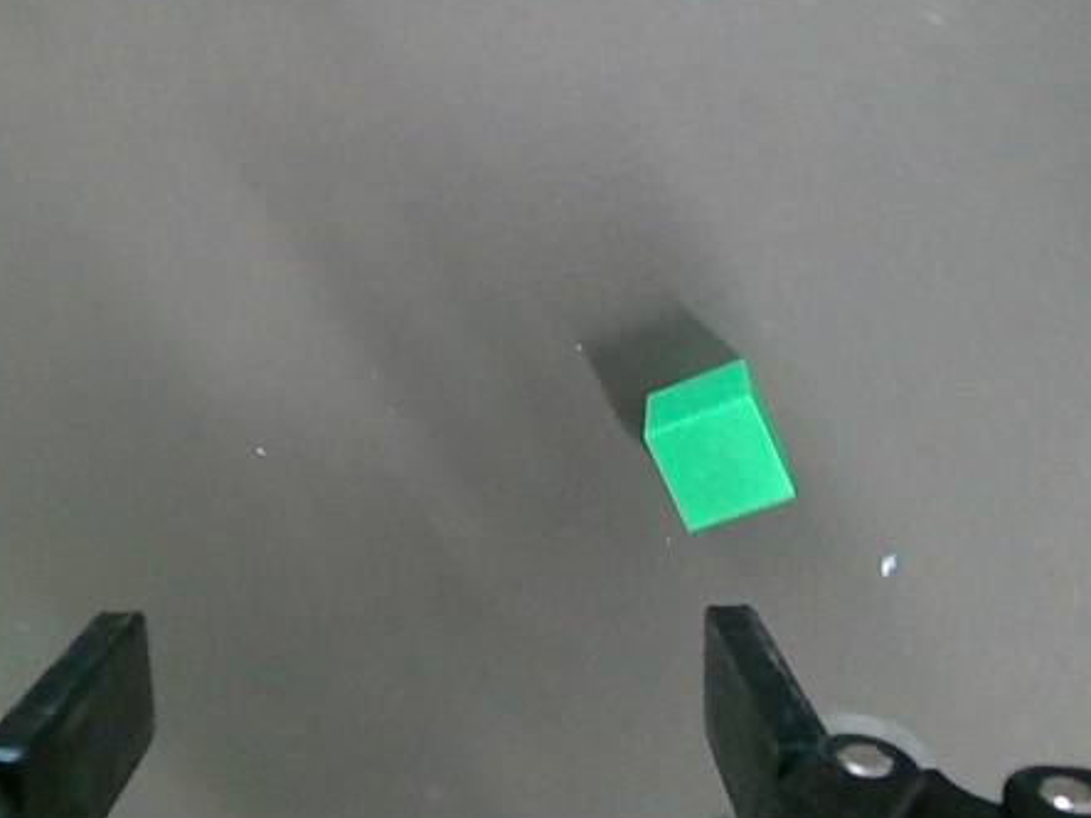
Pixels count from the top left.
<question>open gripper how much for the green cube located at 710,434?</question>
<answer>3.5 cm.</answer>
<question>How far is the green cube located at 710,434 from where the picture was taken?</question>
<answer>28.5 cm.</answer>
